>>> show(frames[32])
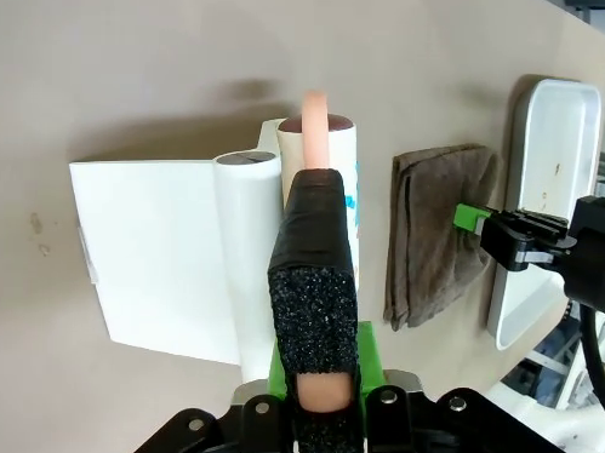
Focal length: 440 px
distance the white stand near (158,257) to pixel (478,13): 13.8 inches
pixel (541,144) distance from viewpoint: 20.1 inches
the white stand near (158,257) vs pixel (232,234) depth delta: 1.3 inches
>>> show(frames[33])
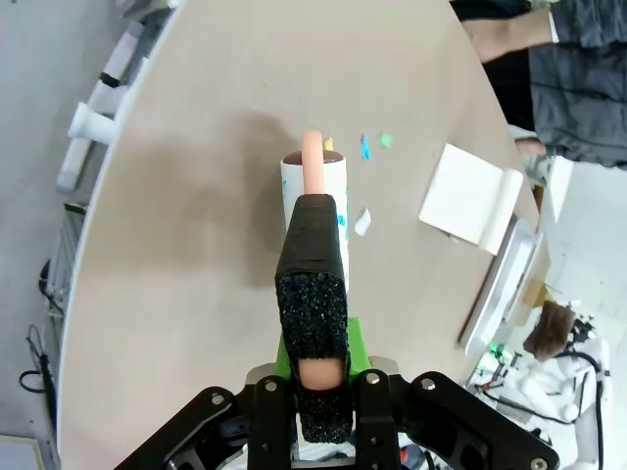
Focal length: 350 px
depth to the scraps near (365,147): 12.3 inches
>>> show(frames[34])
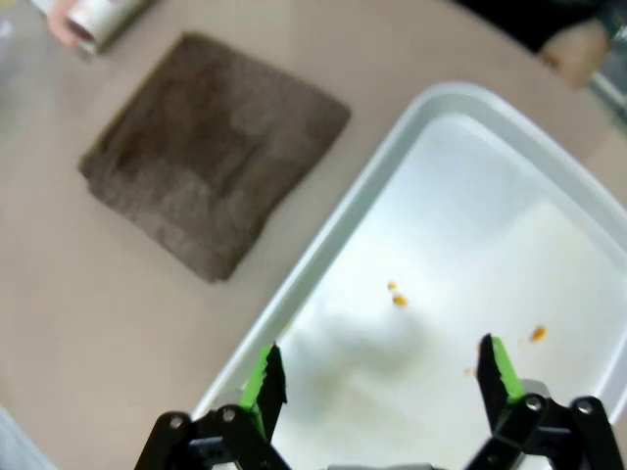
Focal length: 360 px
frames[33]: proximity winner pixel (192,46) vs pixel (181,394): Pixel (192,46)
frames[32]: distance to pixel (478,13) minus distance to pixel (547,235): 2.1 inches
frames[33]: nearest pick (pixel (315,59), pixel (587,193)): Pixel (315,59)
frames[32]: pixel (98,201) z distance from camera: 7.7 inches
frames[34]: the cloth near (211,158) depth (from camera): 9.7 inches
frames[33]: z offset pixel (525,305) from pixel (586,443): 60.7 inches
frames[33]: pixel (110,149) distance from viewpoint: 6.8 inches
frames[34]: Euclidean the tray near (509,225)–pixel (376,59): 6.7 inches
